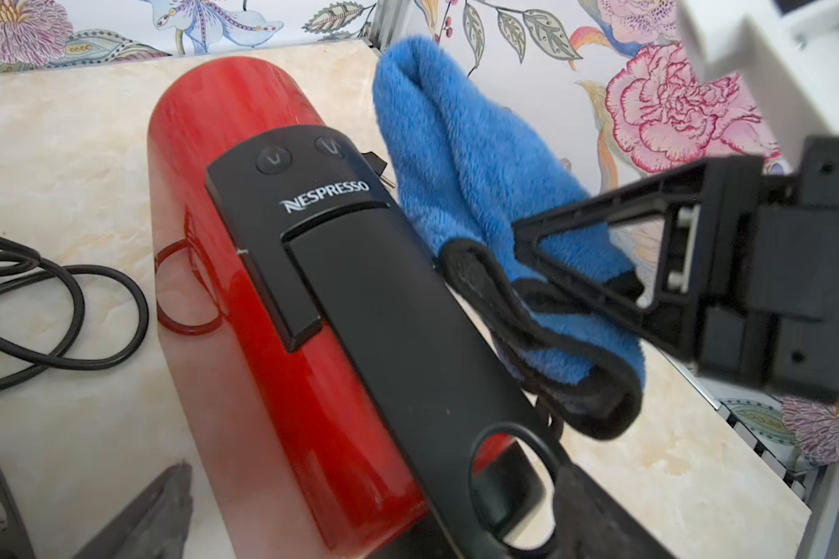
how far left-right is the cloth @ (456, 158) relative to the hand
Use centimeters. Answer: Right: 3.6 cm
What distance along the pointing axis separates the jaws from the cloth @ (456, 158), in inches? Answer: ~4.7 in
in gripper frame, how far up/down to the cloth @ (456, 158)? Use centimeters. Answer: Up: 3.9 cm
